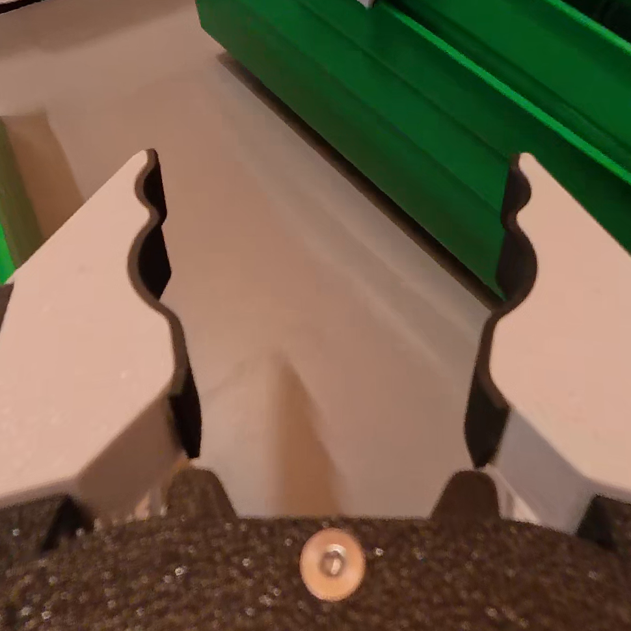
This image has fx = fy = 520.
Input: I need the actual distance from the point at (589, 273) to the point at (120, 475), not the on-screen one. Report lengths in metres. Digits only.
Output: 0.078
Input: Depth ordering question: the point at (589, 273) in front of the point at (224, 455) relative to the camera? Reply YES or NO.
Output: YES
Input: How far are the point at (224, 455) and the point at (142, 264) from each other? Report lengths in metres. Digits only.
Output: 0.155
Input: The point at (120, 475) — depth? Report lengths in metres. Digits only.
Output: 0.071
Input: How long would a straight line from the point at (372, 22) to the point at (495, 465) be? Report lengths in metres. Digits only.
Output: 0.172
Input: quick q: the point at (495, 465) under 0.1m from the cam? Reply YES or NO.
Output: YES
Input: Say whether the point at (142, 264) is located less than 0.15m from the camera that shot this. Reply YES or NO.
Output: YES
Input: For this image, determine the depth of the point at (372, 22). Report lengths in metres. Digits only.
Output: 0.185
